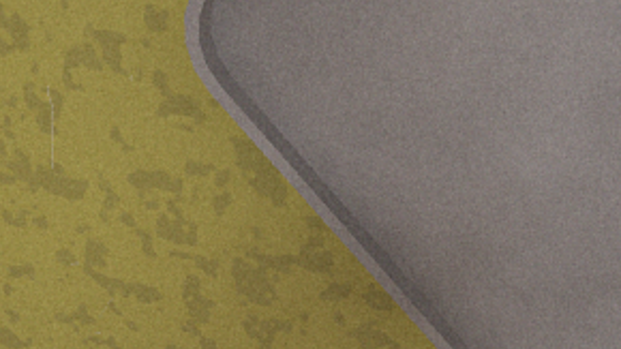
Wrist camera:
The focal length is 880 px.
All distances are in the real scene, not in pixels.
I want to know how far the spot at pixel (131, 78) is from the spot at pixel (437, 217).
9.7 centimeters
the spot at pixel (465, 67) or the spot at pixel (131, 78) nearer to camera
the spot at pixel (465, 67)
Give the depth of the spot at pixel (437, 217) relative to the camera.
24.8 centimeters
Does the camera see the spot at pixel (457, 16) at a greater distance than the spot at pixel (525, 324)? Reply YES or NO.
NO
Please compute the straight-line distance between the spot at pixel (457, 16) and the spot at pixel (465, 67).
1.4 centimeters
